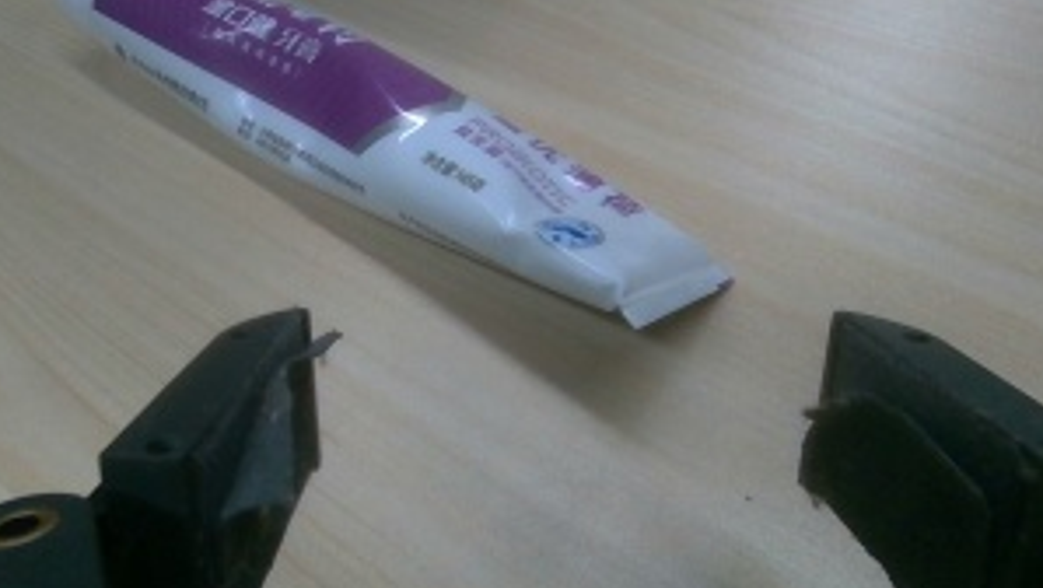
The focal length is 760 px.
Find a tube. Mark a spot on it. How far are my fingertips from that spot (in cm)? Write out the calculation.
Where the fingertips would meet: pixel (555, 348), depth ≈ 11.2 cm
Tube: pixel (386, 131), depth ≈ 15.9 cm
Forward = object depth - fingertip depth = 15.9 - 11.2 = 4.7 cm
Right of the fingertips ≈ -3.2 cm
Down from the fingertips ≈ -4.3 cm
Total distance = sqrt(forward^2 + right^2 + down^2) = sqrt(4.7^2 + (-3.2)^2 + (-4.3)^2) = 7.1 cm
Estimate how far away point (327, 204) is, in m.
0.186
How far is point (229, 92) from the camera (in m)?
0.183
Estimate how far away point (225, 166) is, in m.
0.196
